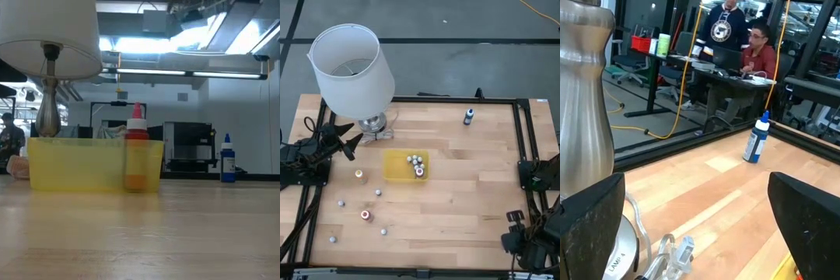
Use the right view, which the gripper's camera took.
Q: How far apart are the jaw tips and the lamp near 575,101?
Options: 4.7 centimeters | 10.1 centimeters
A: 10.1 centimeters
